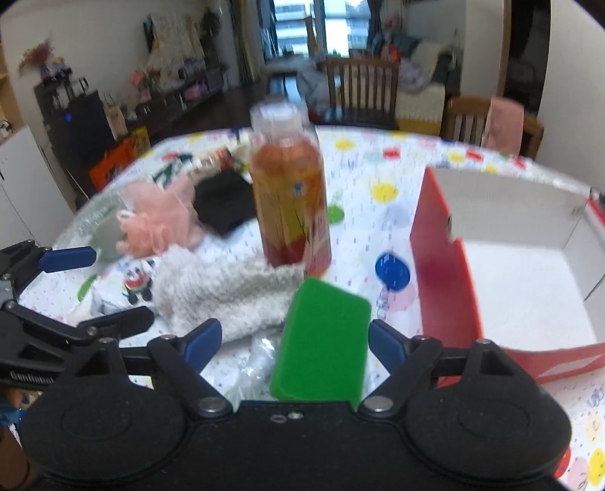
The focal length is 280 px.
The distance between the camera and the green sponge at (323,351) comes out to 21 centimeters.
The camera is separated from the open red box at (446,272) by 21 centimeters.
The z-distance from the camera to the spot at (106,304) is 26 centimeters.
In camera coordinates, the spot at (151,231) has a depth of 32 centimeters.
